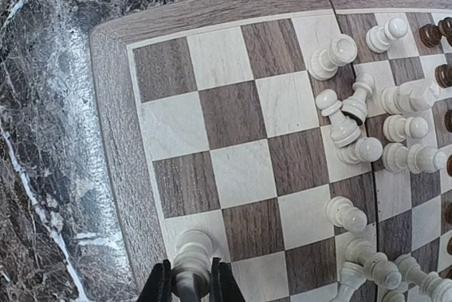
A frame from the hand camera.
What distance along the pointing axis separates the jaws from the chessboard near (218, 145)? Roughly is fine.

6 cm

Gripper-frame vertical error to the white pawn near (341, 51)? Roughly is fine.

up by 8 cm

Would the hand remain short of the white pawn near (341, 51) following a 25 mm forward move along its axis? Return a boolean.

true

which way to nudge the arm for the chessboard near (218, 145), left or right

right

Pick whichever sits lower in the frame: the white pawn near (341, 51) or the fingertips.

the fingertips

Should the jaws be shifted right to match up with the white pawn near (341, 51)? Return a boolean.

true

